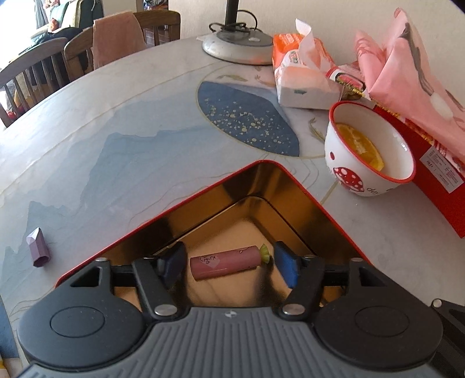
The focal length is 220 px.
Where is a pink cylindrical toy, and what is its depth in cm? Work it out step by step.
Position in the image: (218, 264)
Edge pixels: (227, 250), (232, 272)
Size in pixels = sqrt((232 - 227)^2 + (272 - 250)^2) = 23 px
True size ≈ 1.7 cm
Depth = focal length * true size / size in pixels = 220 * 1.7 / 23 = 16.3 cm
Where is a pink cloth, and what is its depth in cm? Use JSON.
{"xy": [118, 37], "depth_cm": 53.4}
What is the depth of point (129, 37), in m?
0.564
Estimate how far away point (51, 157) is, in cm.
20.9
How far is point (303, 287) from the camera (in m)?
0.072
